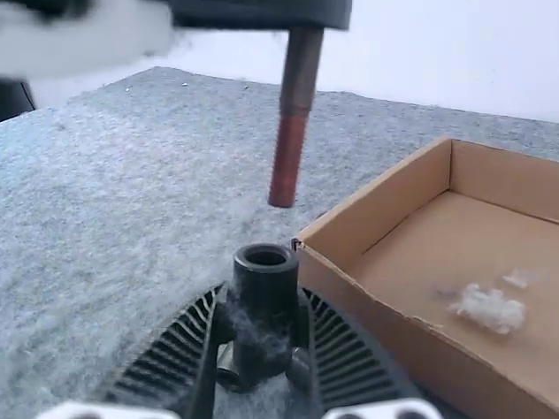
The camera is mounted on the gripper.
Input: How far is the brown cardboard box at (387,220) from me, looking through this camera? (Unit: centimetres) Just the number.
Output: 23.4
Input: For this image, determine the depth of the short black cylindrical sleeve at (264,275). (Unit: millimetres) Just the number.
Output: 109
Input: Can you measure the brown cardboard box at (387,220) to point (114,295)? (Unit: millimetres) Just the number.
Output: 164
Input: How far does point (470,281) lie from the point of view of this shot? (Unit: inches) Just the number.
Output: 8.1
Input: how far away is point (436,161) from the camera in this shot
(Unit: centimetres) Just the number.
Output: 24.9
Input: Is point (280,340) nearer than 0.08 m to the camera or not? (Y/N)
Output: N
